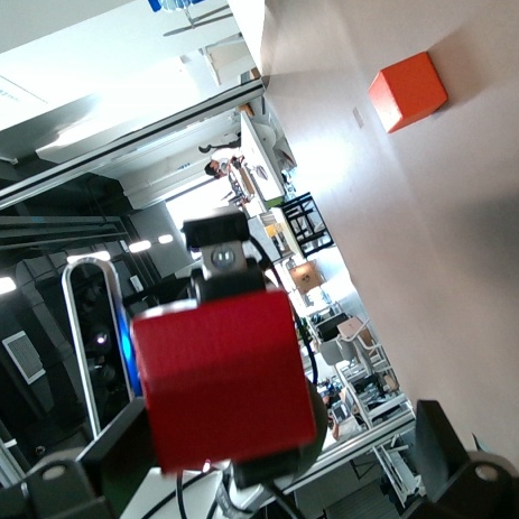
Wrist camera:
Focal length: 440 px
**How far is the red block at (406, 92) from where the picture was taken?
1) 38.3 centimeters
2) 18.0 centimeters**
1

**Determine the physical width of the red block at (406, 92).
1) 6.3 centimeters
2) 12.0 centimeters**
1

